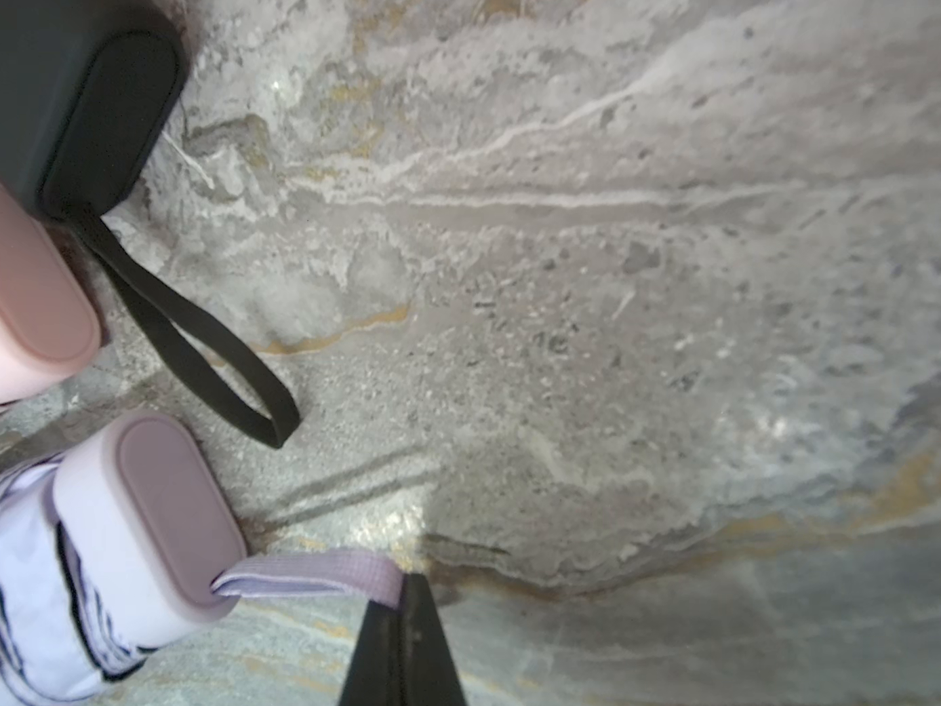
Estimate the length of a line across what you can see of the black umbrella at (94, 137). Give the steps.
Actual span ≈ 4.8 cm
Edge pixels: (23, 205), (184, 52)
Span in pixels = √((184 − 23)² + (205 − 52)²) = 222 px
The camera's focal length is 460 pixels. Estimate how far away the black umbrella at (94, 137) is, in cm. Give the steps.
Depth = focal length × actual span / span in pixels = 460 × 4.8 / 222 = 9.9 cm
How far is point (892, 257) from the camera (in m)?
0.07
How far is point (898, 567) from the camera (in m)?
0.07
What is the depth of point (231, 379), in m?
0.12
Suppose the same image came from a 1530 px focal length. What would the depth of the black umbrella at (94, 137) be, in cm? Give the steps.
Depth = focal length × actual span / span in pixels = 1530 × 4.8 / 222 = 33.1 cm
